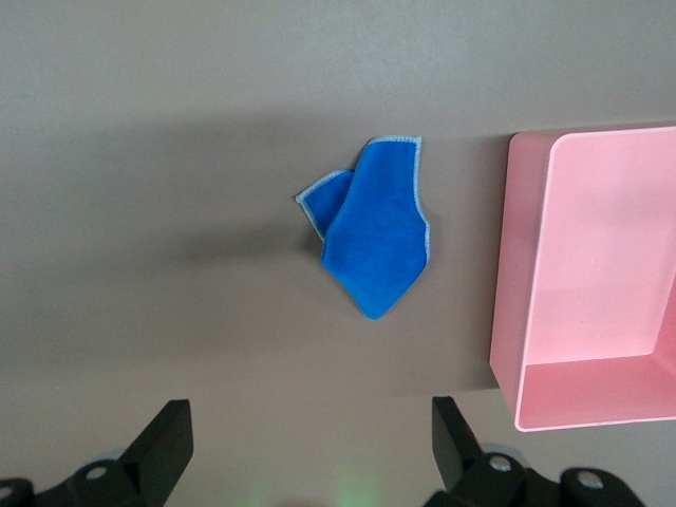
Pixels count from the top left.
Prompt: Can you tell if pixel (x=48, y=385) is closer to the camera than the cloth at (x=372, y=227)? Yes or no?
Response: no

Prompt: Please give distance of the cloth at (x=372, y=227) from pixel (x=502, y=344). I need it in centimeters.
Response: approx. 21.5 centimeters

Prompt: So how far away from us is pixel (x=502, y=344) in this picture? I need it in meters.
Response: approx. 0.481 meters

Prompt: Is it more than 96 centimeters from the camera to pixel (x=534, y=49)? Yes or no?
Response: no

